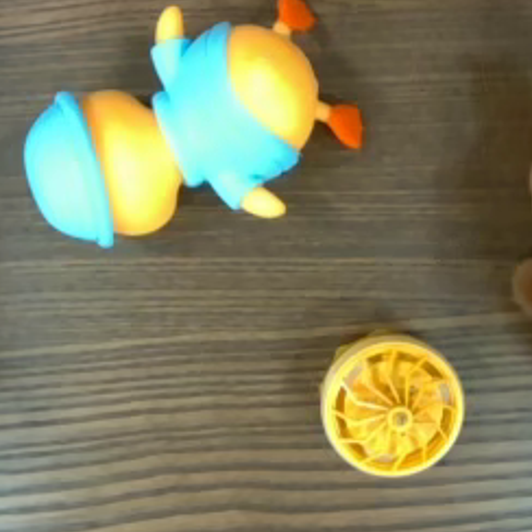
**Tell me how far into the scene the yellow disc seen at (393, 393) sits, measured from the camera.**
around 25.1 centimeters

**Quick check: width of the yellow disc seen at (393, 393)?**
around 5.0 centimeters

